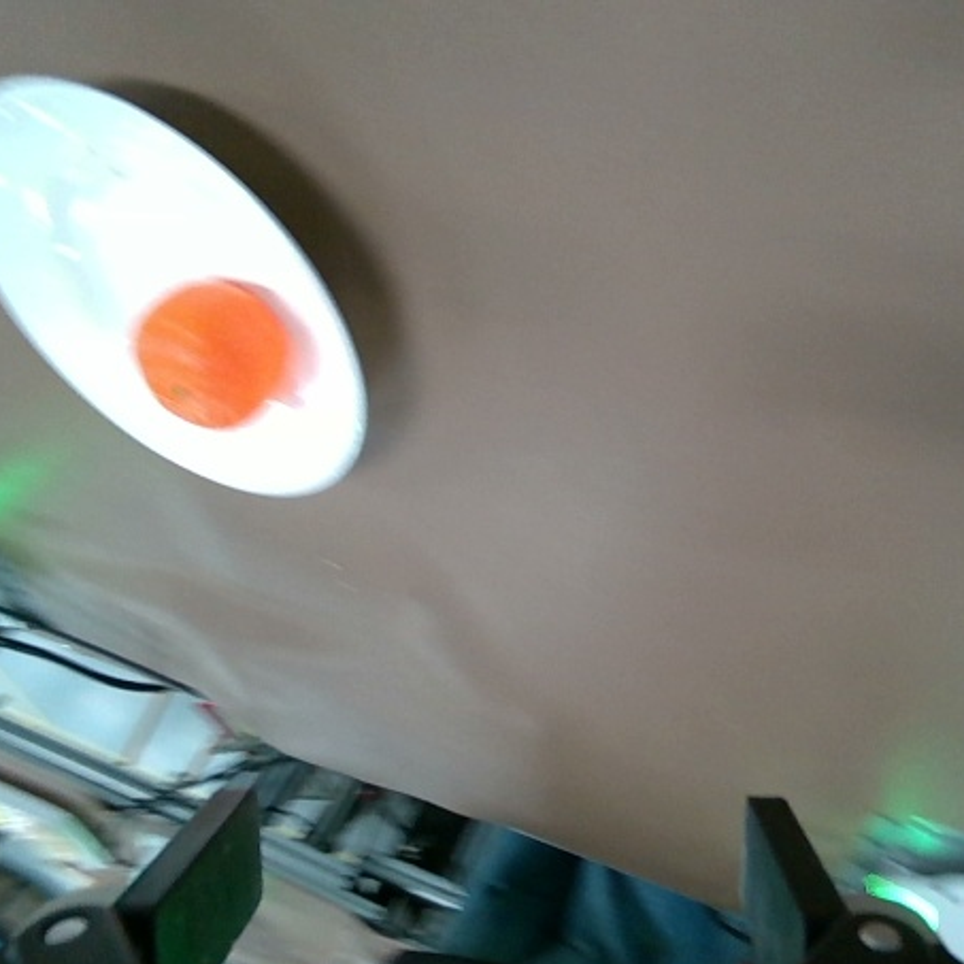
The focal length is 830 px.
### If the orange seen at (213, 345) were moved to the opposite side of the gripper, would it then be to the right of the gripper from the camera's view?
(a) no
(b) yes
b

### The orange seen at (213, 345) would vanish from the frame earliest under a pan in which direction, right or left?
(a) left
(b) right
b

